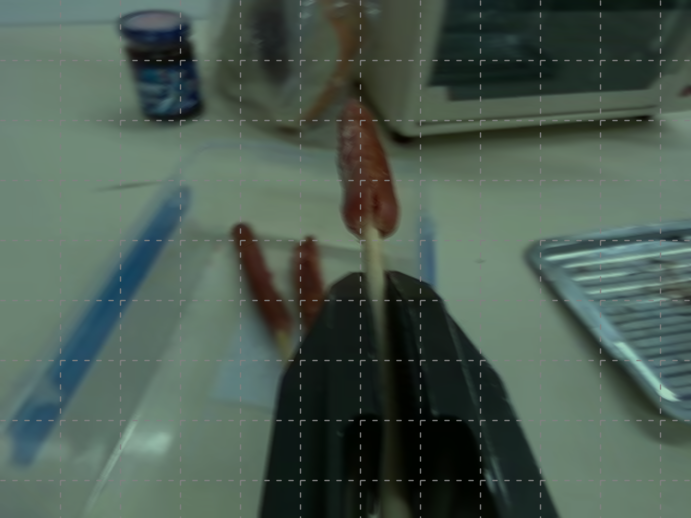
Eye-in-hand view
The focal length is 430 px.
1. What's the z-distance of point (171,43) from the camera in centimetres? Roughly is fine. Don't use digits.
Thirty-four centimetres
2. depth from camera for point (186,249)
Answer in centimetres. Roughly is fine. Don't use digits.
Twenty-six centimetres
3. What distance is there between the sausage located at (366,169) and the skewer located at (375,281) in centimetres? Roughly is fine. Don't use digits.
Five centimetres
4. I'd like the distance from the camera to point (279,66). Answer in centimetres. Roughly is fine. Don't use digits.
Thirty-seven centimetres
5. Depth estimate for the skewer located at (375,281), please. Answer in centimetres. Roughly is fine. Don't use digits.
Nine centimetres
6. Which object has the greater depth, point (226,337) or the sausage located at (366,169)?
Point (226,337)
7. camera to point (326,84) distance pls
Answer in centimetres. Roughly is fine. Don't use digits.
Thirty-four centimetres
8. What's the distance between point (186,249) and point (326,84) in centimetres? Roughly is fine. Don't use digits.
Eighteen centimetres
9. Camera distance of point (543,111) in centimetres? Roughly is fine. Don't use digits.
Thirty-six centimetres
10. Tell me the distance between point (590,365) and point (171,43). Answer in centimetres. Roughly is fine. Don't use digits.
Thirty-seven centimetres
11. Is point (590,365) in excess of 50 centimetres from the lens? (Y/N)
N
